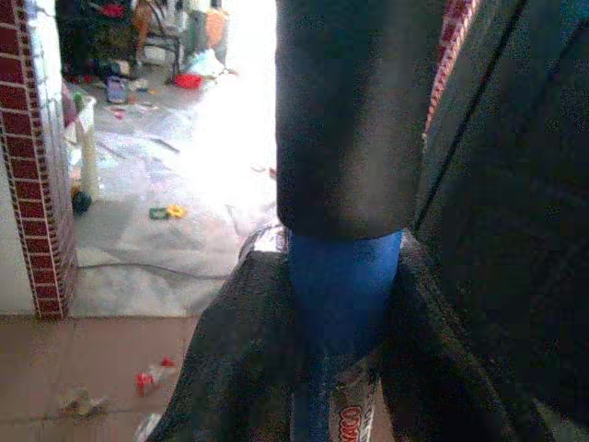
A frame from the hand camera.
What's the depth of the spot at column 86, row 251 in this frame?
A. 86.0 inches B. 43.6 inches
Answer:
B
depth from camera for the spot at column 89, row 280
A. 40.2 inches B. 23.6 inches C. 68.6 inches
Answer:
A
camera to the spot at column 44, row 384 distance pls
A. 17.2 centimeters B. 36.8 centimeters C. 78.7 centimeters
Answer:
C
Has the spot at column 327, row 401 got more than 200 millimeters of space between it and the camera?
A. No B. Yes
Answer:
A
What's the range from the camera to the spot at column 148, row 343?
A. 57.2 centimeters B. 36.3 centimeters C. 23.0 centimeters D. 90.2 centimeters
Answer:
D
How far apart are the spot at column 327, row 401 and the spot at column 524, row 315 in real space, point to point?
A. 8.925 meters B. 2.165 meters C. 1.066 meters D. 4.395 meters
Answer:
C
